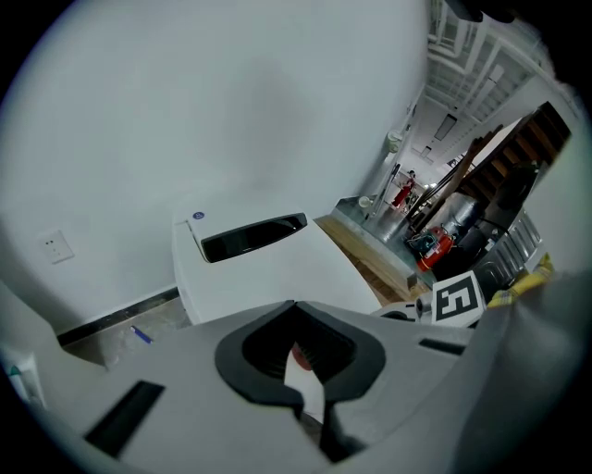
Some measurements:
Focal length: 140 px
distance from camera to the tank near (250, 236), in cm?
I'd say 26.3cm.

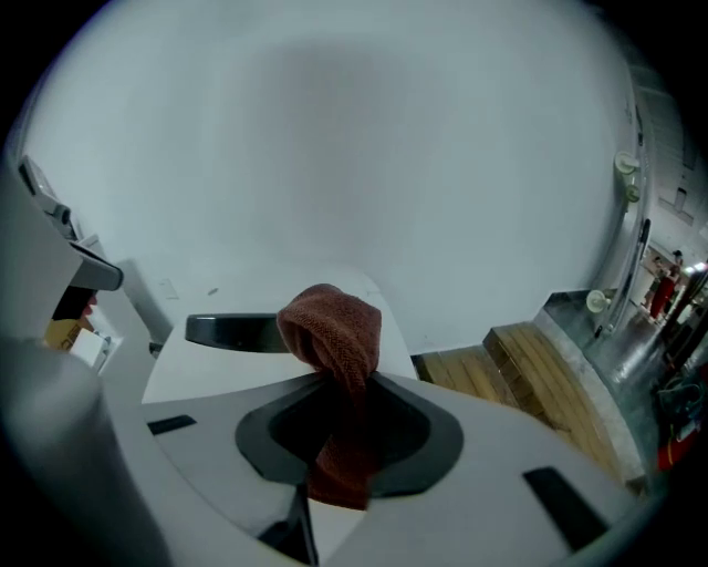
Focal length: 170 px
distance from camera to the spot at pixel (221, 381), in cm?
I'd say 16.0cm.

